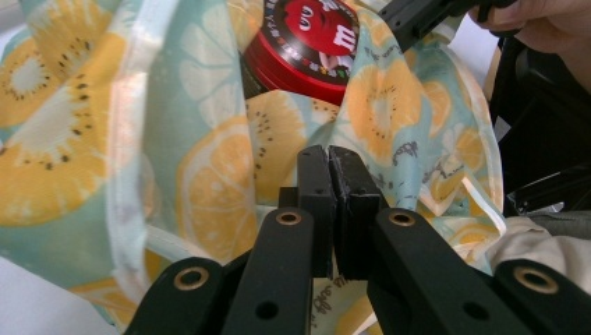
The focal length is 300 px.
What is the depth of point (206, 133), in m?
0.090
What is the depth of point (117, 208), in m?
0.074
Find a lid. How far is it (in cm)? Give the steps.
Pixel: (311, 36)
Edges: (254, 37), (354, 55)
Size in the image = √((354 − 254)² + (55 − 37)²) = 102 px
Actual size ≈ 4.0 cm
Distance from the camera = focal length × actual size ÷ size in the image = 300 × 4.0 ÷ 102 = 11.8 cm
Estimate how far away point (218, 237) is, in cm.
9.3
